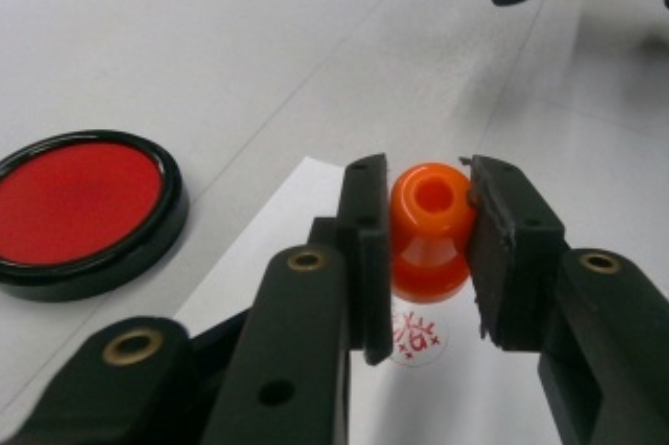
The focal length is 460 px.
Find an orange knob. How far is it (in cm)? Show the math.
Pixel: (431, 212)
Endpoints: (433, 164), (433, 301)
Size in pixels = 301 − 164 = 137 px
Actual size ≈ 3.2 cm
Distance from the camera = focal length × actual size / size in pixels = 460 × 3.2 / 137 = 10.7 cm
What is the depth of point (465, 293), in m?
0.158
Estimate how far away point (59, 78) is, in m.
0.211
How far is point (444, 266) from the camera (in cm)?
10.5
